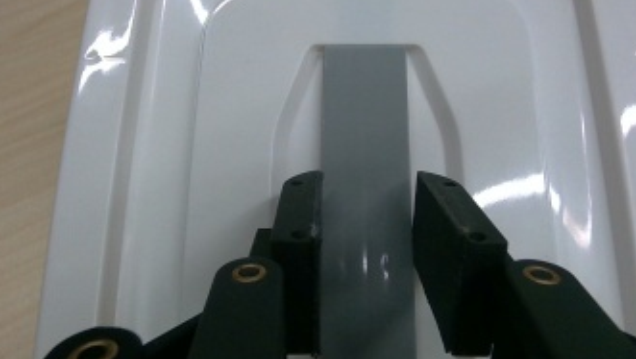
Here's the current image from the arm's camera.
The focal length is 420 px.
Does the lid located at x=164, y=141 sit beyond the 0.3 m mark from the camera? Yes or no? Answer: no
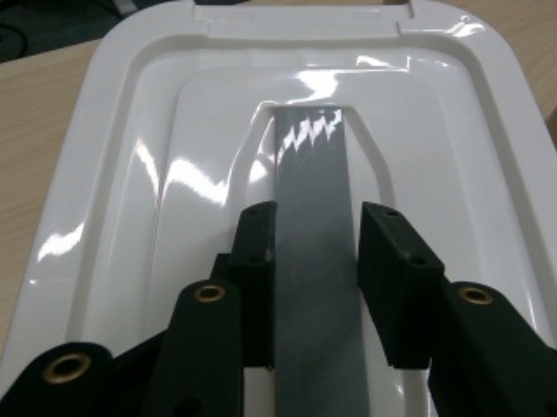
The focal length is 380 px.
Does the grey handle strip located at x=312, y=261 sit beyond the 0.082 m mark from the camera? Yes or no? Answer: yes
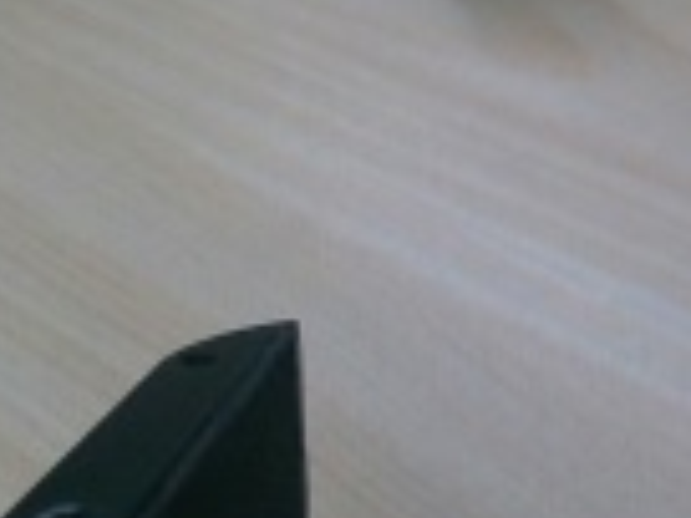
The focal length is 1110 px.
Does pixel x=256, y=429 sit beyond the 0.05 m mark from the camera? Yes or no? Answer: yes
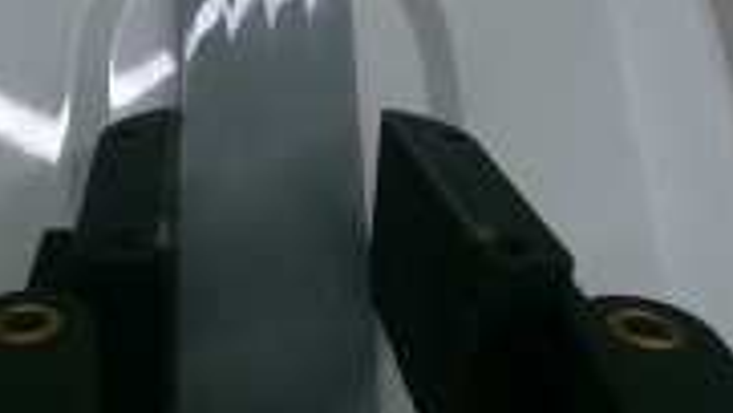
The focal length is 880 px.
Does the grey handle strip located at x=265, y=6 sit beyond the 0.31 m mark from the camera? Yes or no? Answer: no
